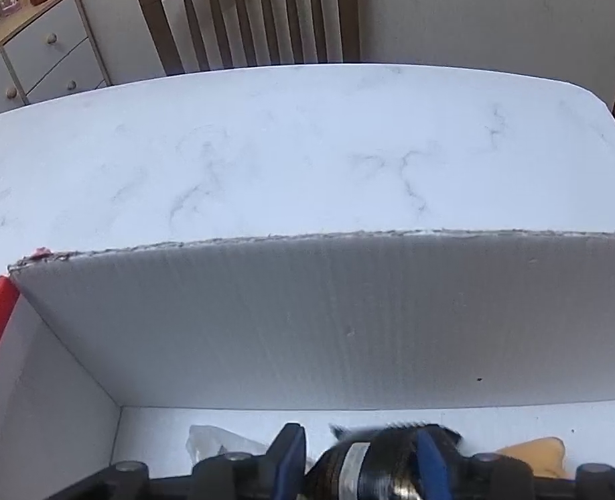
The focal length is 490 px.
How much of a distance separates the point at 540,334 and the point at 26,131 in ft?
1.845

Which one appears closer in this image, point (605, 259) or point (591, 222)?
point (605, 259)

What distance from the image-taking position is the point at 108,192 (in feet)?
1.248

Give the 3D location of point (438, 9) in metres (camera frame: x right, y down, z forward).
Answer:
(0.264, -0.526, 0.963)

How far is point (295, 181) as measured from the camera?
0.344 metres

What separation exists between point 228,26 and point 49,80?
425 mm

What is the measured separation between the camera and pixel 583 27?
2.966 ft

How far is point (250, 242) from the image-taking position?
15.1cm

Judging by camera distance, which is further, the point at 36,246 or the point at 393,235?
the point at 36,246

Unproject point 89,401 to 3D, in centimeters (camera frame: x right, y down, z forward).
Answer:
(-10.5, 6.8, 21.2)

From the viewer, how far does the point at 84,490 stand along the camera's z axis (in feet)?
0.245

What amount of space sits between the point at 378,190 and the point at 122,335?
7.66 inches

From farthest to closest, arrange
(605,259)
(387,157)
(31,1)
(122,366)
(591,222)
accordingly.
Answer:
(31,1)
(387,157)
(591,222)
(122,366)
(605,259)

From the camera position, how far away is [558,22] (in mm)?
914

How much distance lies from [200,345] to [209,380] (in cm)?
2.7

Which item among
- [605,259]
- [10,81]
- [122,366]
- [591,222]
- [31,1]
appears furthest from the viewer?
[31,1]

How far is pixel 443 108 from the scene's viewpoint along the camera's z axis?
0.384m

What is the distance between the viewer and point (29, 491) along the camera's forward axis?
6.17 inches

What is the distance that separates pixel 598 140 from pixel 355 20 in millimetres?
751

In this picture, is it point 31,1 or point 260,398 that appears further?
point 31,1

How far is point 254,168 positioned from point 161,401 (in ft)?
0.626

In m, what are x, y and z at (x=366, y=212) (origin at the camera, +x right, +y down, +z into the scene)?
(0.037, -0.024, 0.312)

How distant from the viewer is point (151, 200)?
0.360 meters
